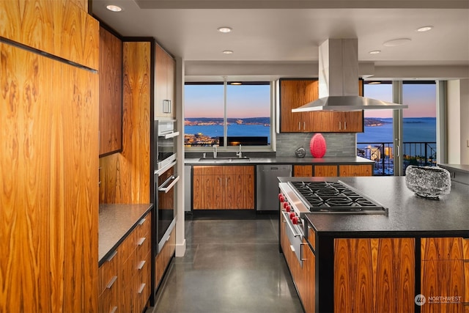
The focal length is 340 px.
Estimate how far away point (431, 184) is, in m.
2.73
